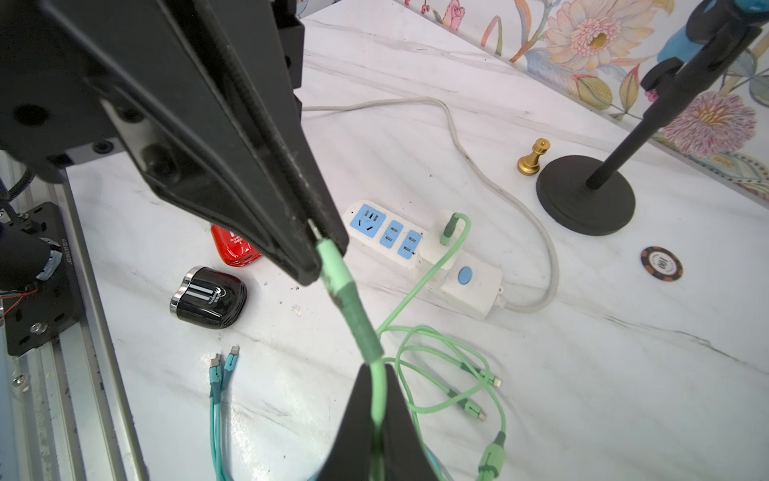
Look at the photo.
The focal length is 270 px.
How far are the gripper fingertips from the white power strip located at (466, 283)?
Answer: About 8.2 in.
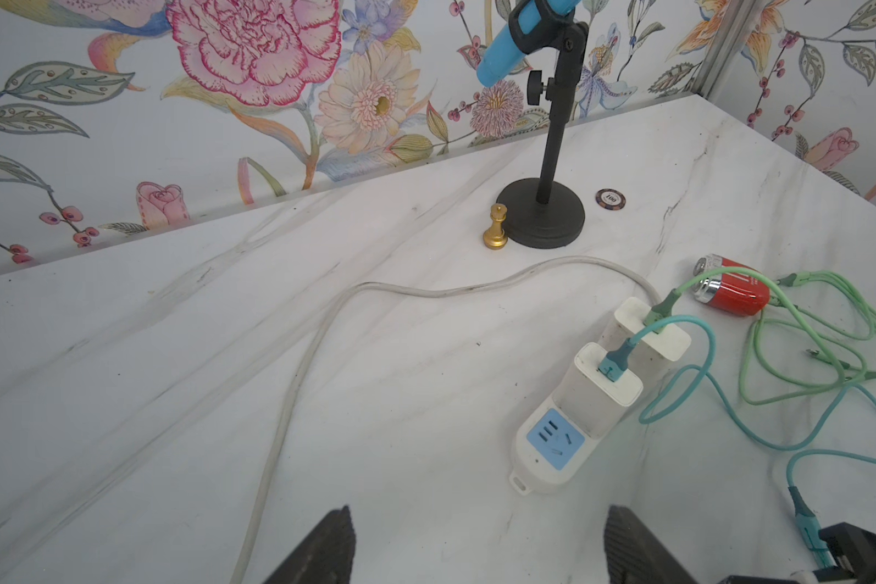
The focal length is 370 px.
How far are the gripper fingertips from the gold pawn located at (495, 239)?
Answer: About 14.0 in.
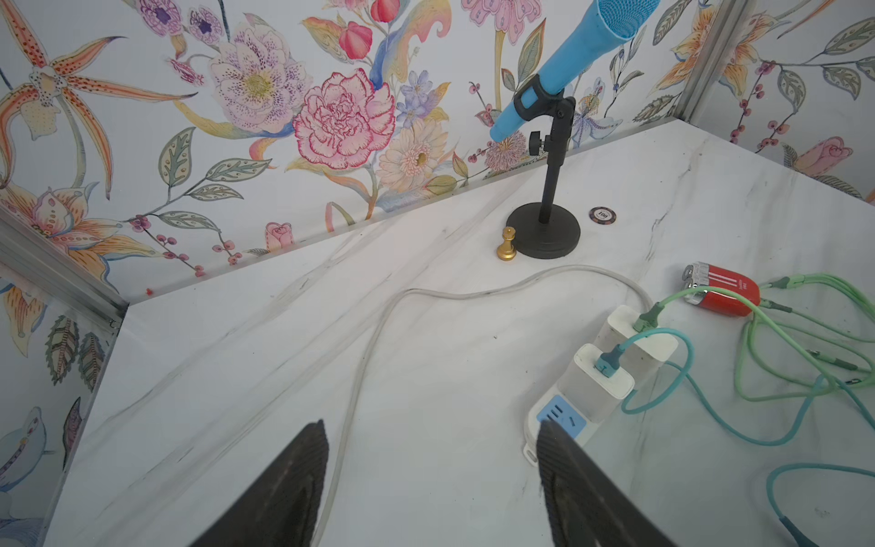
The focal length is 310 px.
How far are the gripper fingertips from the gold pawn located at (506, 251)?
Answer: About 15.0 in.
